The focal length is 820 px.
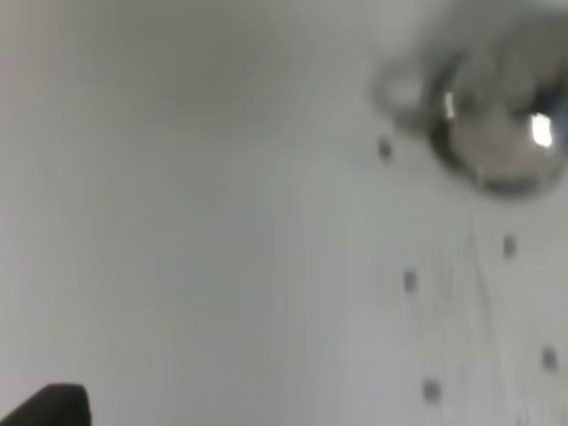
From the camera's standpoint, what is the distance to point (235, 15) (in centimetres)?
46.6

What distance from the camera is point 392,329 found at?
444mm

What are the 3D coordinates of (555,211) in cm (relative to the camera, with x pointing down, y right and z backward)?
(-0.1, 15.5, -46.5)

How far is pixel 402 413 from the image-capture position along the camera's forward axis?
43.8 cm

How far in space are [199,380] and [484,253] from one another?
17.1 cm

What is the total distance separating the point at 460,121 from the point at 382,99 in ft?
0.154

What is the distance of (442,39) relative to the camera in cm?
48.5

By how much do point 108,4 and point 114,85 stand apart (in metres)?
0.046

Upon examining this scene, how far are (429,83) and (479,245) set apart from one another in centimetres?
9.8

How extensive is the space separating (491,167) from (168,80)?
184 mm

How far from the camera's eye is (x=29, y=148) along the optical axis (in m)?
0.444

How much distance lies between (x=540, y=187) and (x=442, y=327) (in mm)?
101

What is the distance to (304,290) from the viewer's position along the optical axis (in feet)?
1.450

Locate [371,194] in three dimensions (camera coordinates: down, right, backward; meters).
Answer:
(-0.010, 0.048, -0.453)

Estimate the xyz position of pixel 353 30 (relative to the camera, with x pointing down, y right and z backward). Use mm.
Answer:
(-105, 40, -471)

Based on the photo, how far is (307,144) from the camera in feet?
1.497

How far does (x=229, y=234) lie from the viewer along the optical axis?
44.5 cm

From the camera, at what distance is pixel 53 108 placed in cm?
44.9
